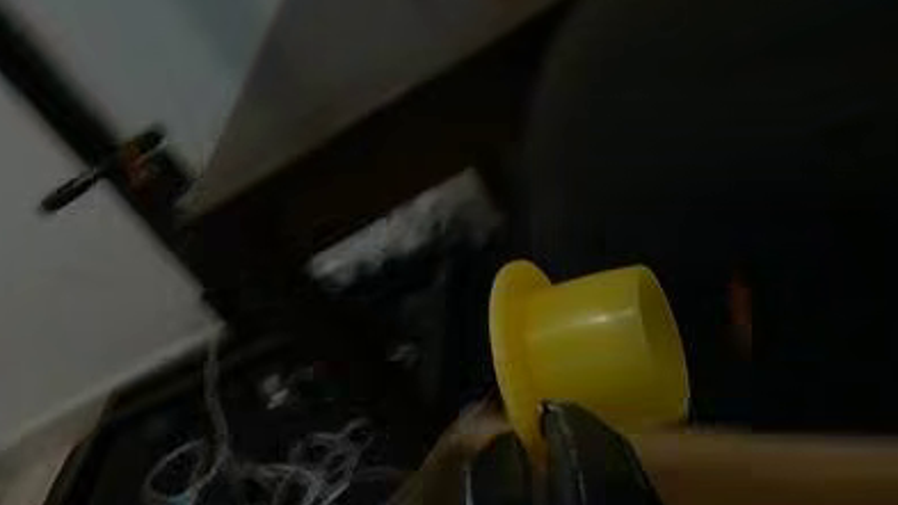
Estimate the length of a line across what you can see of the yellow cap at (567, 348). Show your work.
Physical size ≈ 2.5 cm
Edges: (495, 363), (676, 327)
Size in pixels = √((676 − 495)² + (363 − 327)²) = 185 px
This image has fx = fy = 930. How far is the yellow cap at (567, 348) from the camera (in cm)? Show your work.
Depth = focal length × physical size / size in pixels = 930 × 2.5 / 185 = 12.6 cm
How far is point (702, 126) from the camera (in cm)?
44.6
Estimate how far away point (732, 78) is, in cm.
42.9
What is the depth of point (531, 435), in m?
0.12
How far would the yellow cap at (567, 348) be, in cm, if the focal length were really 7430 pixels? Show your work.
Depth = focal length × physical size / size in pixels = 7430 × 2.5 / 185 = 100.4 cm
